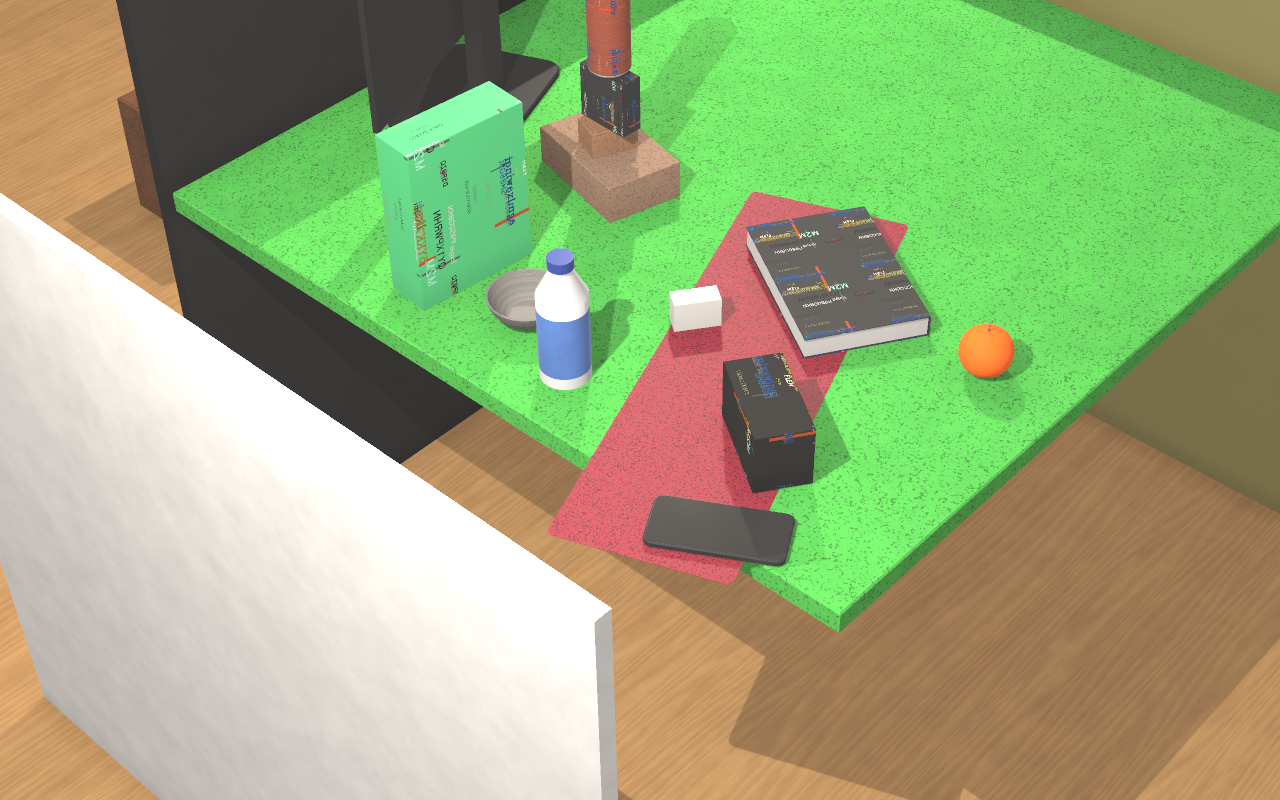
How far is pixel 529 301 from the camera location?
2.333m

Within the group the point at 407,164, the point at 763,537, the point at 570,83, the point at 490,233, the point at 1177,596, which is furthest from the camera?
the point at 1177,596

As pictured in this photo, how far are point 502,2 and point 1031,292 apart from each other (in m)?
0.922

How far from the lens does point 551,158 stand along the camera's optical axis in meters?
2.528

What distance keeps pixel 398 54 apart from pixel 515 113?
221 mm

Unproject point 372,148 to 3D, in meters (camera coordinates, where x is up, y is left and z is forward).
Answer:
(0.326, 0.347, 2.581)

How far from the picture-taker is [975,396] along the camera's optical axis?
7.230ft

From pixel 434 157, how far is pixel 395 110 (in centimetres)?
24.2

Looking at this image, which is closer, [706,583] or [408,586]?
[408,586]

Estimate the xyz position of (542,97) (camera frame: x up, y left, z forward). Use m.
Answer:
(0.404, 0.130, 2.661)

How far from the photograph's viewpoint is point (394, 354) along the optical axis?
2.995m

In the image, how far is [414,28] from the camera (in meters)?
2.427

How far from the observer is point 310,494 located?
1.828 metres

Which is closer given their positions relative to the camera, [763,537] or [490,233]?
[763,537]

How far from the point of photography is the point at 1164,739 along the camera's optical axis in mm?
2703

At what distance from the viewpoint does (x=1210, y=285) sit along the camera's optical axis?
2348 mm

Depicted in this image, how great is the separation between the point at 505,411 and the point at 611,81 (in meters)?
0.451
